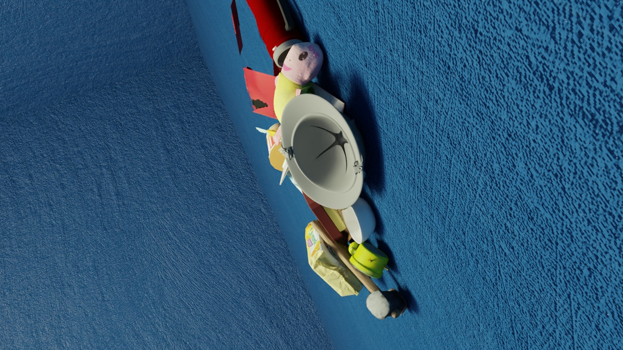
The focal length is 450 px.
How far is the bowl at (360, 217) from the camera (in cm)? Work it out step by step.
Endpoints: (352, 205), (368, 238)
True size ≈ 8.7 cm
Size in the image = sqrt((368 - 352)^2 + (238 - 205)^2) = 37 px
Distance from the camera = focal length * true size / size in the image = 450 * 8.7 / 37 = 105.8 cm
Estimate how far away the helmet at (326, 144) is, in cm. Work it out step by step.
Endpoints: (310, 93), (332, 208)
True size ≈ 23.9 cm
Size in the image = sqrt((332 - 310)^2 + (208 - 93)^2) = 117 px
Distance from the camera = focal length * true size / size in the image = 450 * 23.9 / 117 = 91.9 cm
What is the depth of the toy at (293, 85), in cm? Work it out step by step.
Endpoints: (316, 43), (278, 120)
True size ≈ 18.5 cm
Size in the image = sqrt((316 - 278)^2 + (120 - 43)^2) = 86 px
Distance from the camera = focal length * true size / size in the image = 450 * 18.5 / 86 = 96.8 cm
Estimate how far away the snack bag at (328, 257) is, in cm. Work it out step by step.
Endpoints: (305, 229), (358, 293)
True size ≈ 23.2 cm
Size in the image = sqrt((358 - 305)^2 + (293 - 229)^2) = 83 px
Distance from the camera = focal length * true size / size in the image = 450 * 23.2 / 83 = 125.8 cm
